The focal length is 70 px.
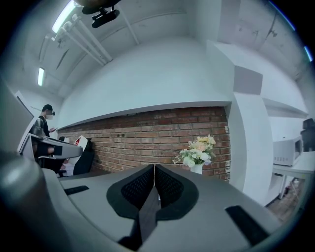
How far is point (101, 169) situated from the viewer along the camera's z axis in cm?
74.7

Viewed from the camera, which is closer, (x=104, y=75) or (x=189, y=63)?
(x=189, y=63)

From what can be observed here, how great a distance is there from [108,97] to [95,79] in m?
0.86

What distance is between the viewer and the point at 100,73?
1104 millimetres

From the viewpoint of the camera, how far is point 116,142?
0.78 metres

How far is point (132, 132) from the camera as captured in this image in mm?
759

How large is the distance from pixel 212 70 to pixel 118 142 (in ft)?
4.17

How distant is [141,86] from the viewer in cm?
69.3

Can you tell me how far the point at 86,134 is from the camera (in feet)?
3.21

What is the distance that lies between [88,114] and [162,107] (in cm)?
106.8

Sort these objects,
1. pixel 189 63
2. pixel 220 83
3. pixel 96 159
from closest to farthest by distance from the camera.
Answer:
1. pixel 220 83
2. pixel 189 63
3. pixel 96 159

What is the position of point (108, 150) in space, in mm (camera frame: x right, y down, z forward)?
(-581, 274, 793)

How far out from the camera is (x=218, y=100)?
480 millimetres

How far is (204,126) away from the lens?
0.60m

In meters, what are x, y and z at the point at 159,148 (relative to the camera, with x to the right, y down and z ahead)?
(0.033, 0.186, 0.654)

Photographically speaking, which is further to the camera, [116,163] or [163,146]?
[116,163]

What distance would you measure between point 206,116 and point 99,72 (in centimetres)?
206.8

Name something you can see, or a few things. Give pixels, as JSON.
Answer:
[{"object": "person", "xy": [43, 125]}]
